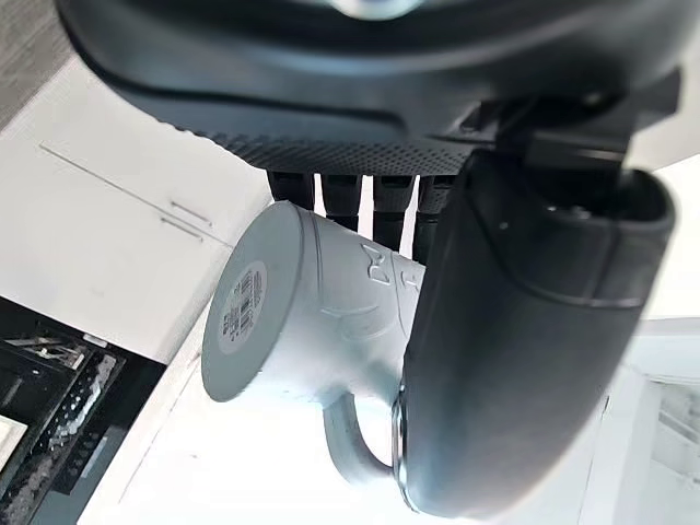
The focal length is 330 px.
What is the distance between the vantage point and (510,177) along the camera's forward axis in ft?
0.149

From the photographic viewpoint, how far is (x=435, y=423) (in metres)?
0.064

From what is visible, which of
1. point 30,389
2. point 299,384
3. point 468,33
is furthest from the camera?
point 30,389

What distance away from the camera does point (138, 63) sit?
44 millimetres

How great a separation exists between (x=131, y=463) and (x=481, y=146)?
3.940ft

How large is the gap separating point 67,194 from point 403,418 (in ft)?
4.005

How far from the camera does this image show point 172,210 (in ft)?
3.297

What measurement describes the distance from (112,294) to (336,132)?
3.733 feet

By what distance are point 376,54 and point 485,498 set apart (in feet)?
0.279

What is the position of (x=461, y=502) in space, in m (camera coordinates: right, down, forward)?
(0.021, 0.050, 0.073)

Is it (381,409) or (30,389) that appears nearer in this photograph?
(381,409)

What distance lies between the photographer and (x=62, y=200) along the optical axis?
0.907 metres

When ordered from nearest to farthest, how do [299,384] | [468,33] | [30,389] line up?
[468,33], [299,384], [30,389]

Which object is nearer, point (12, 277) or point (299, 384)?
point (299, 384)

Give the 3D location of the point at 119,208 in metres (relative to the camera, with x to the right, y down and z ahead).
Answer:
(-0.722, -0.203, 0.956)

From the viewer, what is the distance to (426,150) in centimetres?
6.6

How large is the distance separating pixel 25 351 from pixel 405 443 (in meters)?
1.209

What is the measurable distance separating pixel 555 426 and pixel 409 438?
0.029 meters

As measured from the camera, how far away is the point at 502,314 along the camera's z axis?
4.9cm

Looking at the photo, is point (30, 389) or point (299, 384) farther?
point (30, 389)

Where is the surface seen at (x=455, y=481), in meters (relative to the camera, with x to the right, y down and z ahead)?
(0.019, 0.043, 0.069)

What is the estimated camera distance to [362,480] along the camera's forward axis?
0.302 ft

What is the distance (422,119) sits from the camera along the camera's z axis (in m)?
0.052
